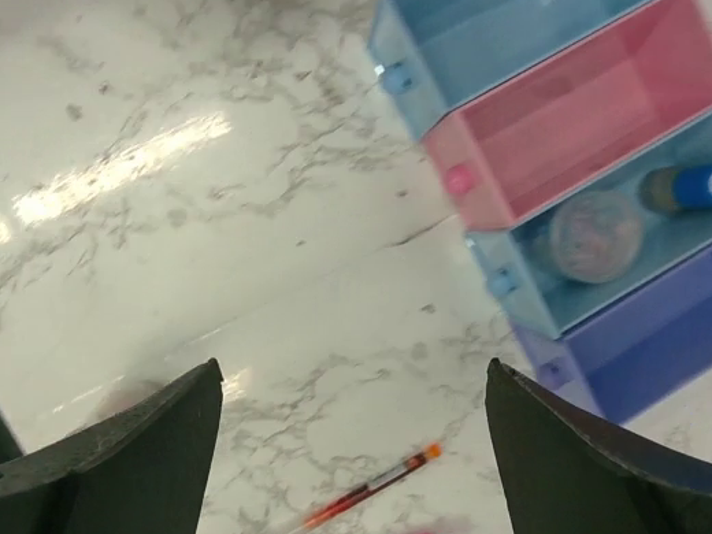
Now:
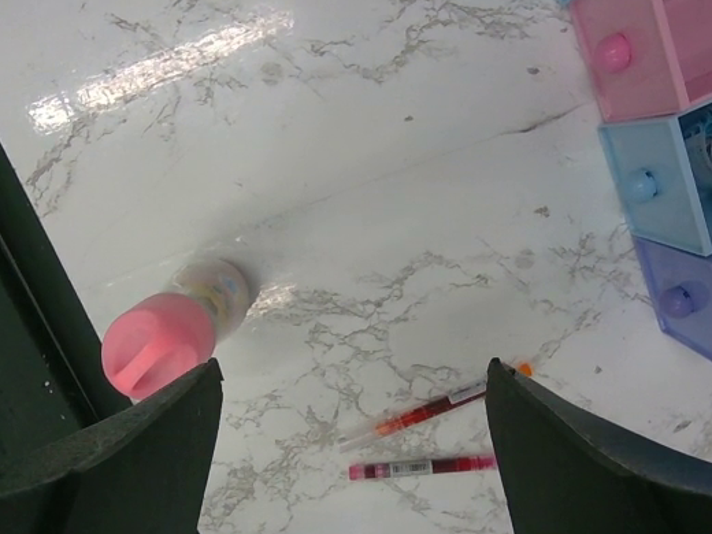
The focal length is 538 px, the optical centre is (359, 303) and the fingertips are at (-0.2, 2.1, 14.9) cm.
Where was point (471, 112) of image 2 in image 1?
[354, 233]
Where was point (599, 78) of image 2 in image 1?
[454, 197]
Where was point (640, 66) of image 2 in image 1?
[478, 189]
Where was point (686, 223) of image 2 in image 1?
[538, 312]
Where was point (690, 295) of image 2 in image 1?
[559, 369]
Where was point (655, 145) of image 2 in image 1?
[501, 251]
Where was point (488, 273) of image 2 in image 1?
[388, 367]
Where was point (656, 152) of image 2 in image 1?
[506, 255]
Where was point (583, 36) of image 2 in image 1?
[437, 164]
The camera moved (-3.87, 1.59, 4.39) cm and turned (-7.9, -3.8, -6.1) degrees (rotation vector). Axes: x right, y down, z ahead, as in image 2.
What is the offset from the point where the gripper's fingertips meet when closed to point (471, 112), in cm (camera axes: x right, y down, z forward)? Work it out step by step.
In image 1: (354, 233)
Lens distortion: small
Without the rotation = (354, 233) rotated by (7.9, 3.8, 6.1) degrees = (402, 157)
Shift in x = 402 - 471 = -69 px
Pixels from centre = 402 - 359 = 43 px
Depth = (focal length * move right - pixels from centre * move ahead) / shift = (538 * (-3.87) - 43 * 4.39) / (-69) = (-2082.06 - 188.77) / (-69) = -2270.83 / (-69) = 32.9 cm
Right of the camera = (x - centre x) * depth / focal length = (471 - 359) * 32.9 / 538 = 6.8 cm
Down from the camera = (y - centre y) * depth / focal length = (112 - 303) * 32.9 / 538 = -11.7 cm
Offset = (right, down, depth) - fingertips = (6.8, -11.7, 32.9) - (-0.2, 2.1, 14.9) = (7.0, -13.8, 18.0) cm
Between the fingers? no
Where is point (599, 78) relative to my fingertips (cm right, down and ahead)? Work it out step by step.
In image 1: (454, 197)
Lens distortion: small
Without the rotation = (454, 197) rotated by (7.9, 3.8, 6.1) degrees = (511, 129)
Shift in x = 511 - 599 = -88 px
Pixels from centre = 511 - 359 = 152 px
Depth = (focal length * move right - pixels from centre * move ahead) / shift = (538 * (-3.87) - 152 * 4.39) / (-88) = (-2082.06 - 667.28) / (-88) = -2749.34 / (-88) = 31.2 cm
Right of the camera: about 14.1 cm
Down from the camera: about -13.2 cm
Offset = (right, down, depth) - fingertips = (14.1, -13.2, 31.2) - (-0.2, 2.1, 14.9) = (14.3, -15.3, 16.3) cm
Between the fingers? no
